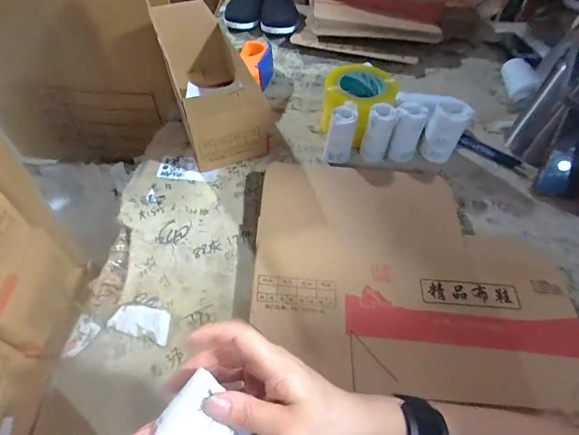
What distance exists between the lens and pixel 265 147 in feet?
2.19

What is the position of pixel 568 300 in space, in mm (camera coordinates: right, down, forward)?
(401, 119, 559)

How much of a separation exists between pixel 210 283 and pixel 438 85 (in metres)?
0.71

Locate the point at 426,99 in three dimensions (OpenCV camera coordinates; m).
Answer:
(0.240, -0.207, 0.656)

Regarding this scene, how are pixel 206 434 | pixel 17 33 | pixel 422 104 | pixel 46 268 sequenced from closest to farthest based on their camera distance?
pixel 206 434
pixel 46 268
pixel 422 104
pixel 17 33

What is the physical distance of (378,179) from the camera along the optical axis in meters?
0.61

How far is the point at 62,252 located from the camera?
1.763 ft

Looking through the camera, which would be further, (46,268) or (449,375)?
(46,268)

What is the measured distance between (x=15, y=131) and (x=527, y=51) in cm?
147.5

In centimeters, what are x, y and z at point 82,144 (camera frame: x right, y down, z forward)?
(-59.5, -21.0, 104.9)

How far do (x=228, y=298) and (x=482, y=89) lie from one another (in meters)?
0.76

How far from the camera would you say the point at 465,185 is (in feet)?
2.27

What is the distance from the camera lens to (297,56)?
899 mm

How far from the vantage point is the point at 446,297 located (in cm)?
51.3

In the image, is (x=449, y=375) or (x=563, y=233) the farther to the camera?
(x=563, y=233)

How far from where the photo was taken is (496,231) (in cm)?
62.2

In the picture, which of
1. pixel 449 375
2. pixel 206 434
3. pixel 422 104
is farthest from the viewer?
pixel 422 104

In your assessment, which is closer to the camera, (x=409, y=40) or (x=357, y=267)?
(x=357, y=267)

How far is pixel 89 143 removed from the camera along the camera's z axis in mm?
1047

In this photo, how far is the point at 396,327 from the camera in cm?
48.0

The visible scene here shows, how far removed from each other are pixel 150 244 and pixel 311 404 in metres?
0.37

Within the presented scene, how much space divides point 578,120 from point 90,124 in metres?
1.09

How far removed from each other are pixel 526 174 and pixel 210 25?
681mm
